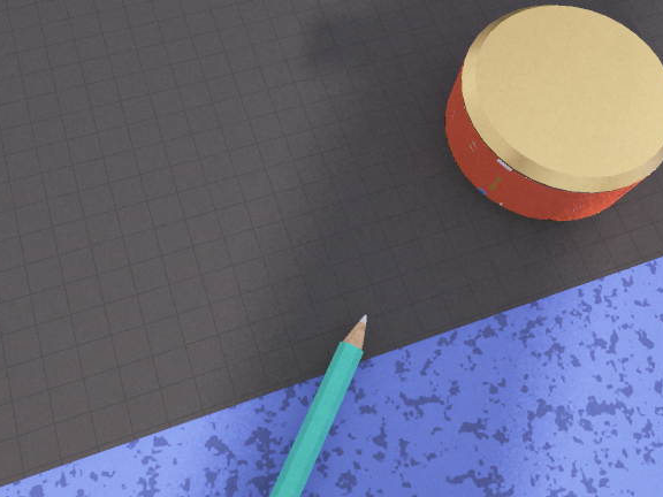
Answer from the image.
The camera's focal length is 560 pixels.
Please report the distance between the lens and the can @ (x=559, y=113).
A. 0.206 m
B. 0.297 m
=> A
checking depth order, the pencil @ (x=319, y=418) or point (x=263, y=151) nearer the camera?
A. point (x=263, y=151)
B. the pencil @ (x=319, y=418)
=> B
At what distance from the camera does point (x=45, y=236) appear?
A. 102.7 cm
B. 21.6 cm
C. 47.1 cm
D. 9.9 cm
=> B
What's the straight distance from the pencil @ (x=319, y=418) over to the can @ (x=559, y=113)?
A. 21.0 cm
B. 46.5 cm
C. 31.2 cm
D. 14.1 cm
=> D
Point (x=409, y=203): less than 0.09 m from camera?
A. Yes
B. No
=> B
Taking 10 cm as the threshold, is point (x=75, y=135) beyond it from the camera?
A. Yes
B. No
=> A
